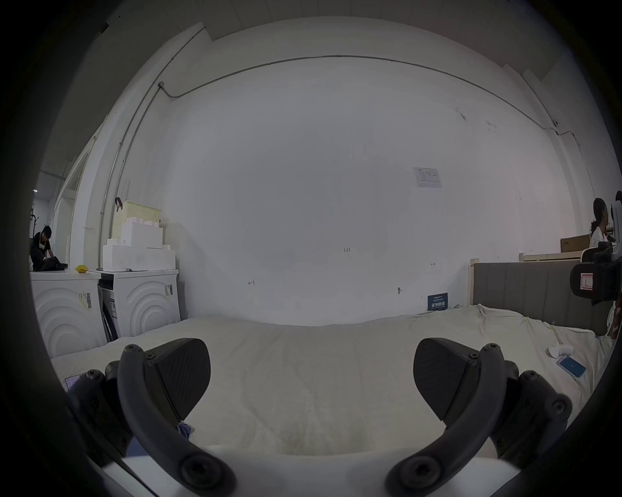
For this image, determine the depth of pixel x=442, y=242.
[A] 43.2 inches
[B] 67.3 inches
A
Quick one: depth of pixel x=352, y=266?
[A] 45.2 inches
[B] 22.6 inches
A
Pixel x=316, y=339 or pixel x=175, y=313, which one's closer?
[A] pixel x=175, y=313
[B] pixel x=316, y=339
B
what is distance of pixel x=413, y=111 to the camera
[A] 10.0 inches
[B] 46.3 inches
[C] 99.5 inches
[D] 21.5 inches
B
